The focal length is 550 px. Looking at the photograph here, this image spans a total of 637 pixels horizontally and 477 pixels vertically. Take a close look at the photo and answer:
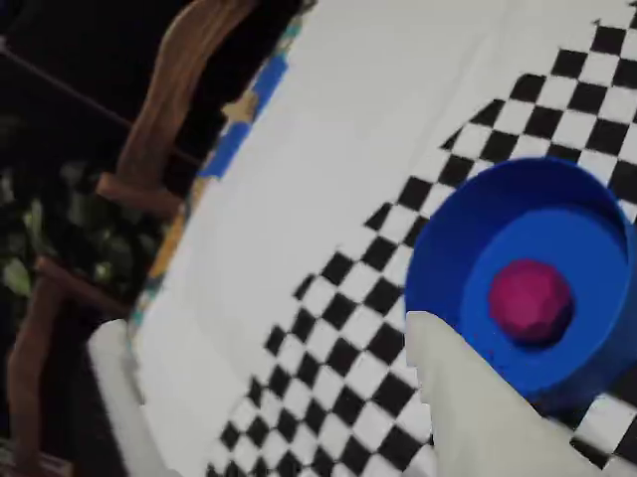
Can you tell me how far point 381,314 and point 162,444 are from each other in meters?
0.251

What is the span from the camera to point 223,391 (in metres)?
0.360

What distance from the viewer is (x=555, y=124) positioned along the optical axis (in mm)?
247

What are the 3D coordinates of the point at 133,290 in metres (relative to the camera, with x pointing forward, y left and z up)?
(0.876, 0.390, -0.096)

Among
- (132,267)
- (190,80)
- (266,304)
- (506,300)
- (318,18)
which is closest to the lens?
(506,300)

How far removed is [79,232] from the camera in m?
0.832

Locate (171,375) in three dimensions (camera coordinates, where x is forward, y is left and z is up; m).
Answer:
(0.421, 0.156, -0.117)

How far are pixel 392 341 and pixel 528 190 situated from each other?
0.329 feet

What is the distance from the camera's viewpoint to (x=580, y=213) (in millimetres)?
220

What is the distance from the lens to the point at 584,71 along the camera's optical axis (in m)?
0.244

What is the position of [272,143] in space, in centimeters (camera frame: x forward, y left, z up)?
(43.3, 6.9, 7.4)

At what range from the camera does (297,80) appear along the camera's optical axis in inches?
17.63

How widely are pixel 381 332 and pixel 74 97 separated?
78.6 cm

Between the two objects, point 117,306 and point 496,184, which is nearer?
point 496,184

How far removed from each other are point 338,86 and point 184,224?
207 millimetres

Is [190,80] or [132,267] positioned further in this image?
[132,267]

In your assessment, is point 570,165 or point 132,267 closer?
point 570,165

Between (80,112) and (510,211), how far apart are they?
0.824 m

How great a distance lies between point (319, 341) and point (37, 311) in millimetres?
583

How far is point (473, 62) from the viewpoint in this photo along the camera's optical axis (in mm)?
306

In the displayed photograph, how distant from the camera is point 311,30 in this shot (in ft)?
1.551

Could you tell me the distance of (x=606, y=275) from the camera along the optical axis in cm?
20.1

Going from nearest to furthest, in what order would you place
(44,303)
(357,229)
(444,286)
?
(444,286), (357,229), (44,303)
